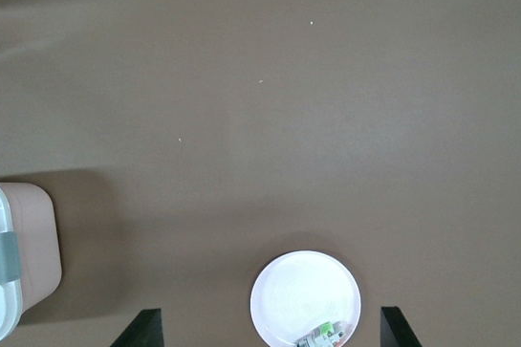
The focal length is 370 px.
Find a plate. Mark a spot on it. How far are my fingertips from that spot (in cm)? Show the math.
Where the fingertips would meet: pixel (271, 314), depth ≈ 16.4 cm
Plate: pixel (305, 291), depth ≈ 62.2 cm
Ahead = object depth − fingertip depth = 62.2 − 16.4 = 45.8 cm
Right of the fingertips ≈ 2.7 cm
Down from the fingertips ≈ 12.7 cm
Total distance = √(ahead² + right² + down²) = √(45.8² + 2.7² + 12.7²) = 47.6 cm
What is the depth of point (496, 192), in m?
0.62
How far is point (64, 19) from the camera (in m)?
0.62
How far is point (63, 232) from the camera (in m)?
0.63
